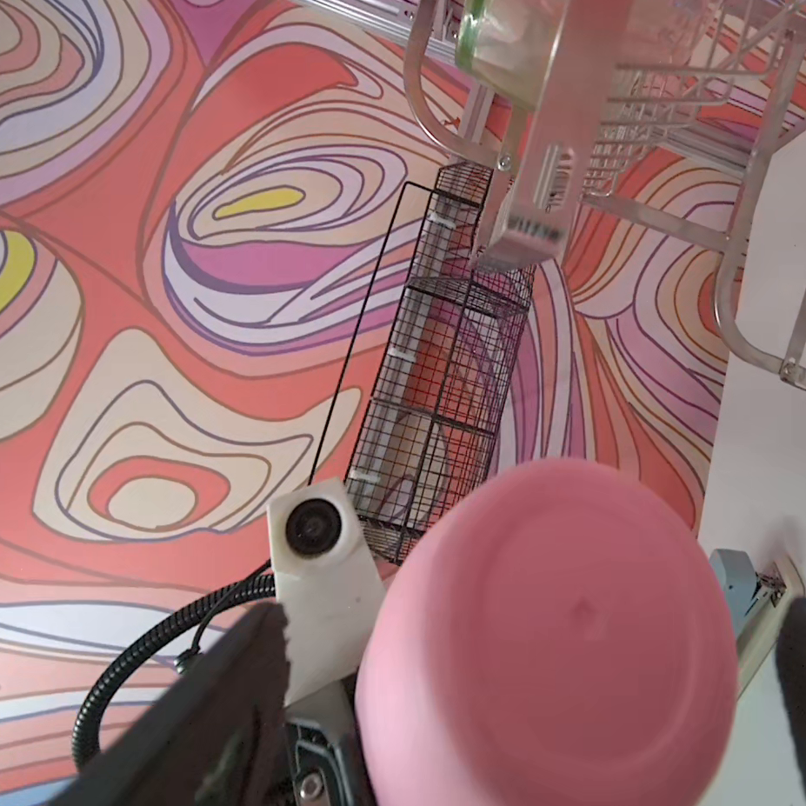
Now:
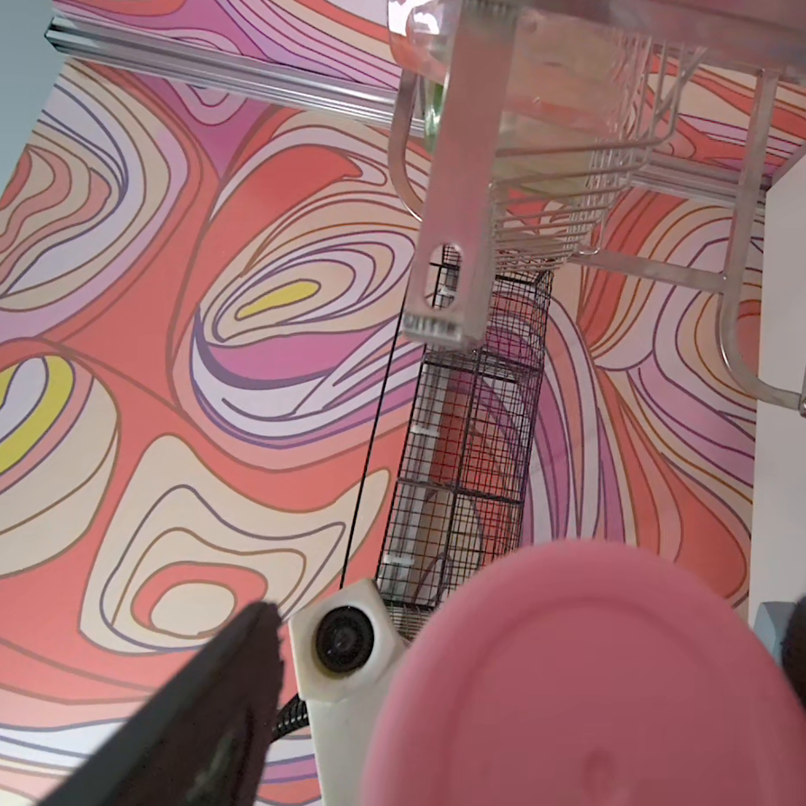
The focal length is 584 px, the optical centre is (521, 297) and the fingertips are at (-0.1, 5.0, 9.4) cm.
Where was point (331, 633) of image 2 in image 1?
[303, 520]
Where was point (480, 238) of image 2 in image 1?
[587, 150]
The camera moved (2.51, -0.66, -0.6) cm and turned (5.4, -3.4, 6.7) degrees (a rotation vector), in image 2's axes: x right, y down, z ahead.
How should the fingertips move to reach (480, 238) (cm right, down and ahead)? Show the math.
Same point in image 1: (587, 150)
Lens distortion: small
Without the rotation = (587, 150) rotated by (-5.4, 3.4, -6.7) degrees = (606, 198)
Disparity in x = 606 − 480 = 126 px
Pixels from centre = 606 − 521 = 85 px
Depth = (focal length × move right − pixels from centre × move ahead) ÷ disparity = (584 × 2.51 − 85 × (-0.6)) ÷ 126 = (1465.84 − (-51)) ÷ 126 = 1516.84 ÷ 126 = 12.0 cm
Right of the camera = (x − centre x) × depth ÷ focal length = (480 − 521) × 12.0 ÷ 584 = -0.8 cm
Down from the camera = (y − centre y) × depth ÷ focal length = (238 − 297) × 12.0 ÷ 584 = -1.2 cm
Offset = (right, down, depth) − fingertips = (-0.8, -1.2, 12.0) − (-0.1, 5.0, 9.4) = (-0.7, -6.2, 2.6) cm
If I closed now, would that point be between the fingertips? no
